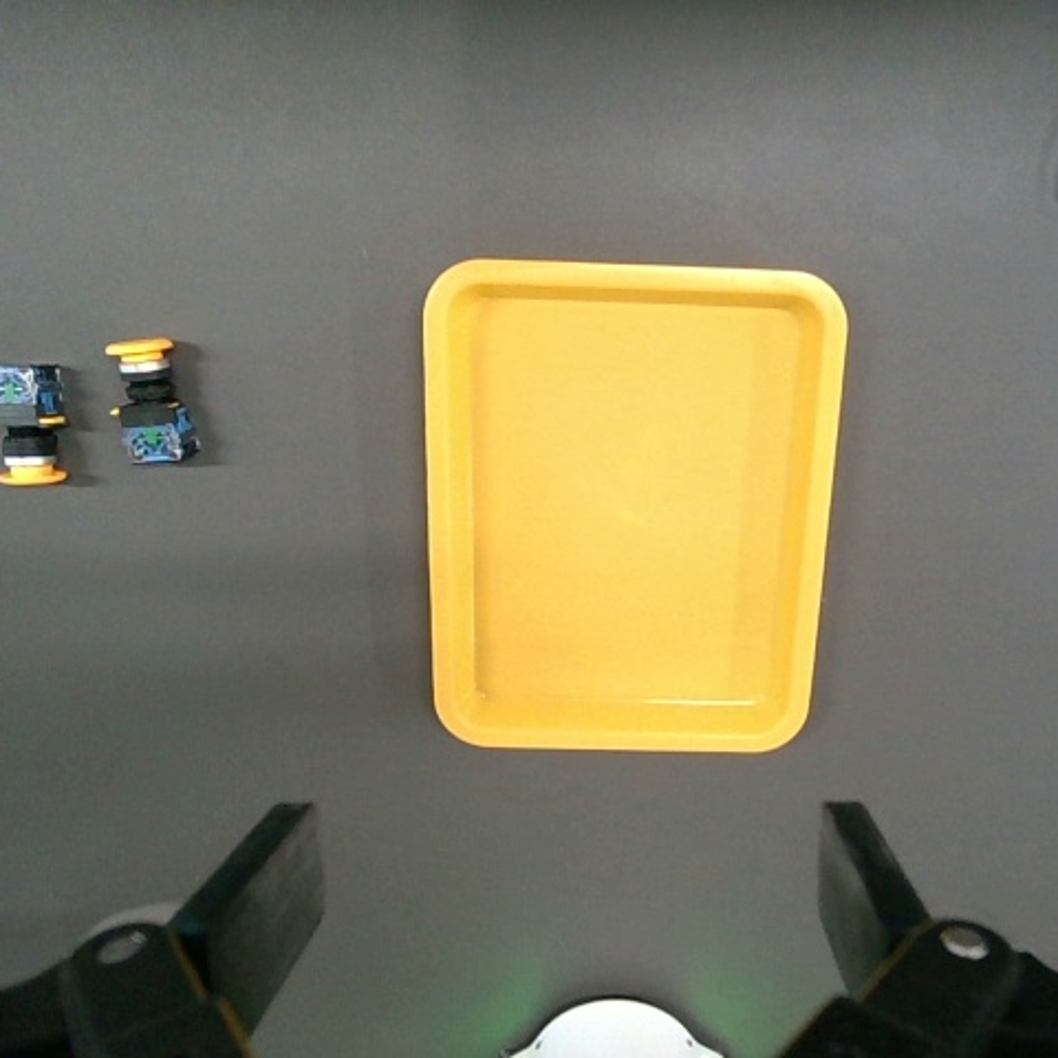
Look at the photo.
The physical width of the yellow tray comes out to 26.5 cm.
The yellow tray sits 59.1 cm from the camera.
